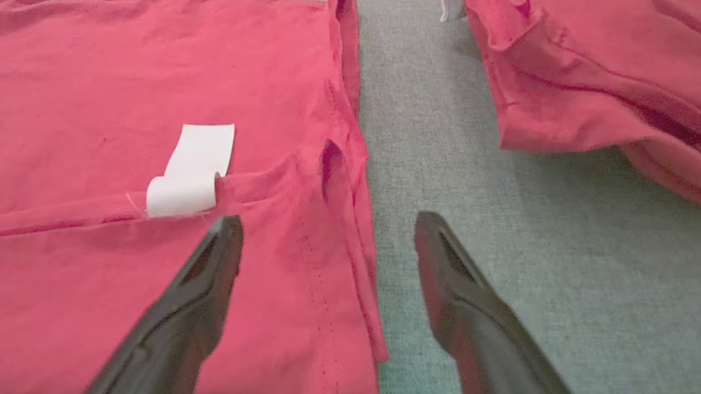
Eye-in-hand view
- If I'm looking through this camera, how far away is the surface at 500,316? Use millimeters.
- About 78 mm
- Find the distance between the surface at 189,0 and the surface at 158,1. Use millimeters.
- About 21 mm
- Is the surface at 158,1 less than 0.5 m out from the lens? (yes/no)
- Yes
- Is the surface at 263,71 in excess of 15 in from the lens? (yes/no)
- No
